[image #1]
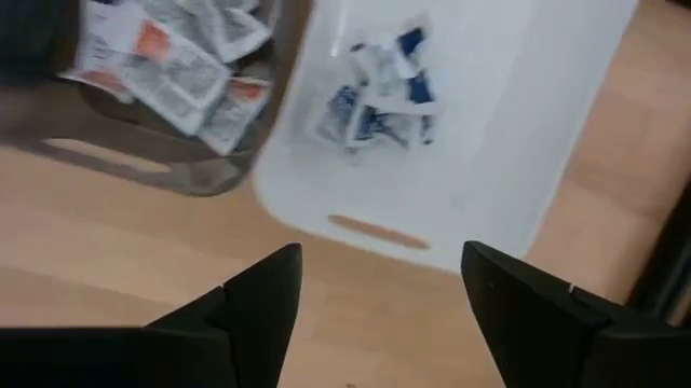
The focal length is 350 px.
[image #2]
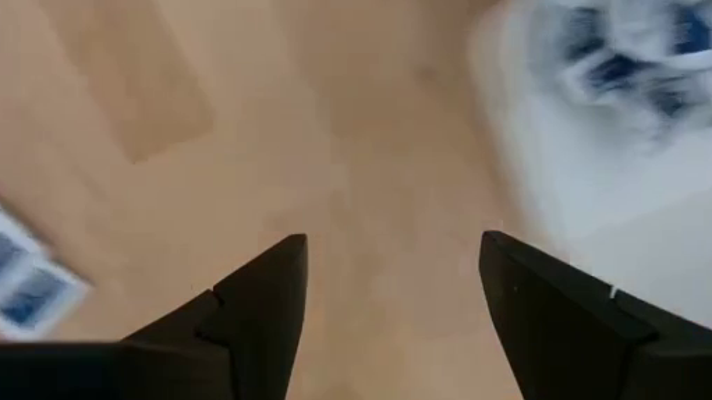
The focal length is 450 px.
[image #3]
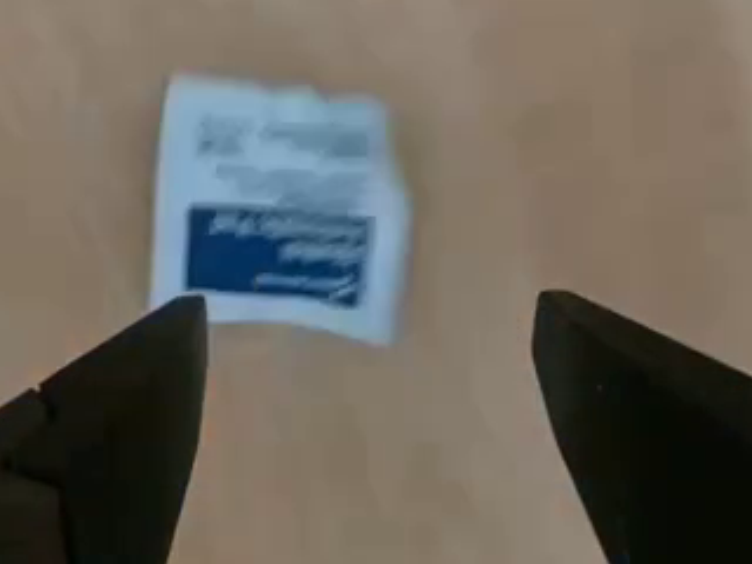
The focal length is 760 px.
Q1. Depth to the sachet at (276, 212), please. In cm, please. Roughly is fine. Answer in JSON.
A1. {"result_cm": 15}

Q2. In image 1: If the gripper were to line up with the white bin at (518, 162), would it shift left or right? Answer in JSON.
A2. {"result": "right"}

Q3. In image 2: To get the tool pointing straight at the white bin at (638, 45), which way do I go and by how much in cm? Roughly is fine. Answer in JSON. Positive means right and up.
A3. {"right_cm": 12, "up_cm": 4}

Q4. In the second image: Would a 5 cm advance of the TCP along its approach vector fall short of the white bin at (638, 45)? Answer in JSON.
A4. {"result": true}

